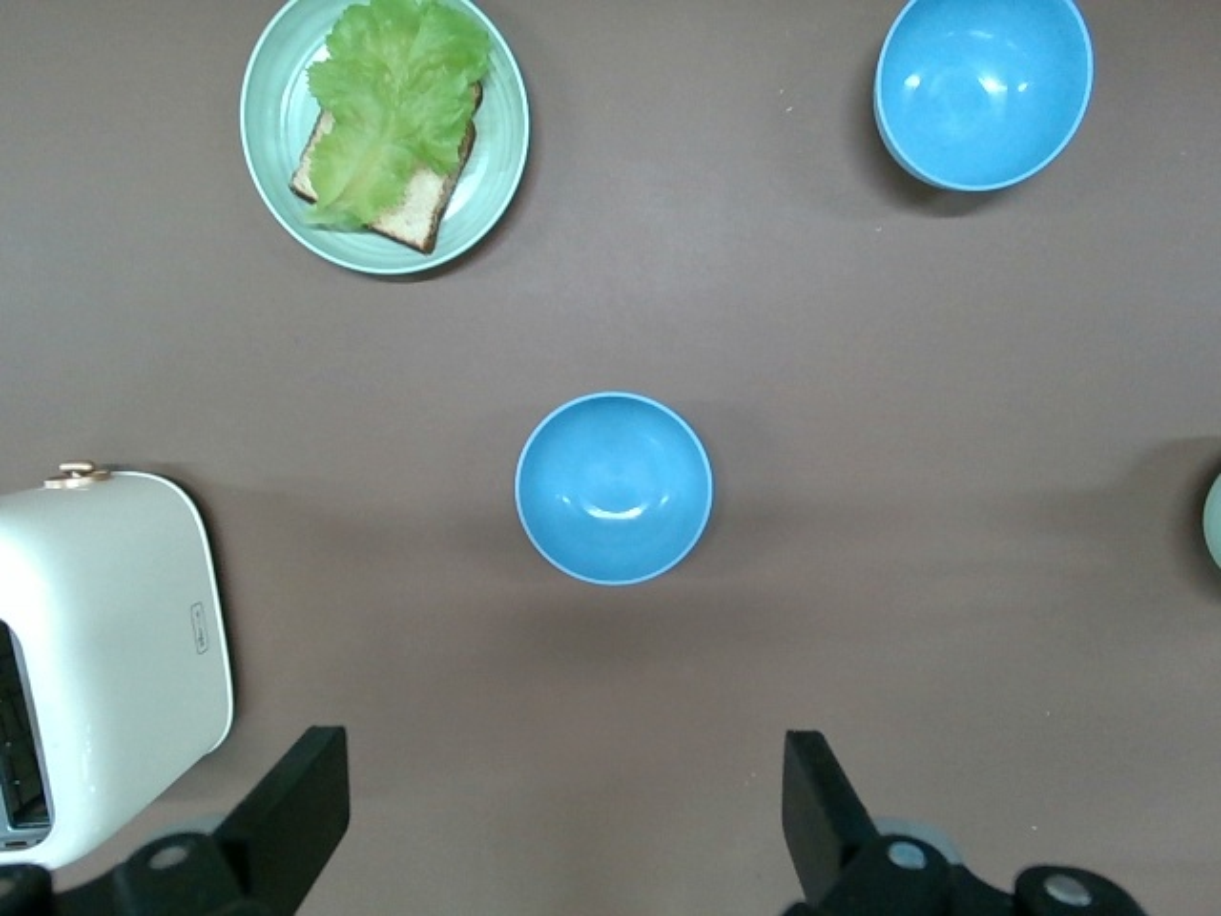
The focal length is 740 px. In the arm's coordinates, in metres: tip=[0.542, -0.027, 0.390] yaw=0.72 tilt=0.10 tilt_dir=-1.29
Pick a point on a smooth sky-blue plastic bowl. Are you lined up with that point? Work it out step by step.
Smooth sky-blue plastic bowl: pixel (613, 472)
Going straight down, the gripper lands at: (624, 458)
Error right in the picture ≈ -0.008 m
Error up in the picture ≈ -0.011 m
Picture right, in the arm's axes = (cos(yaw), sin(yaw)) = (cos(0.72), sin(0.72)) = (0.752, 0.659)
Picture up, in the arm's axes = (-sin(yaw), cos(yaw)) = (-0.659, 0.752)
Move = error right × picture right + error up × picture up = -0.008 × (0.752, 0.659) + (-0.011) × (-0.659, 0.752) = (0.001, -0.014) m
New position = tip + move = (0.542, -0.027) + (0.001, -0.014) = (0.543, -0.041) m
Distance to move = √(0.001² + (-0.014)²) = 0.014 m
Lined up (within 0.02 m)? 0.014 < 0.02, so yes
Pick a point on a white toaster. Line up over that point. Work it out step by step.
White toaster: pixel (117, 682)
Going straight down, the gripper lands at: (624, 458)
Error right in the picture ≈ -0.315 m
Error up in the picture ≈ -0.118 m
Picture right, in the arm's axes = (cos(yaw), sin(yaw)) = (cos(0.72), sin(0.72)) = (0.752, 0.659)
Picture up, in the arm's axes = (-sin(yaw), cos(yaw)) = (-0.659, 0.752)
Move = error right × picture right + error up × picture up = -0.315 × (0.752, 0.659) + (-0.118) × (-0.659, 0.752) = (-0.159, -0.296) m
New position = tip + move = (0.542, -0.027) + (-0.159, -0.296) = (0.383, -0.323) m
Distance to move = √((-0.159)² + (-0.296)²) = 0.336 m
Already lined up (within 0.02 m)? 0.336 ≥ 0.02, so no
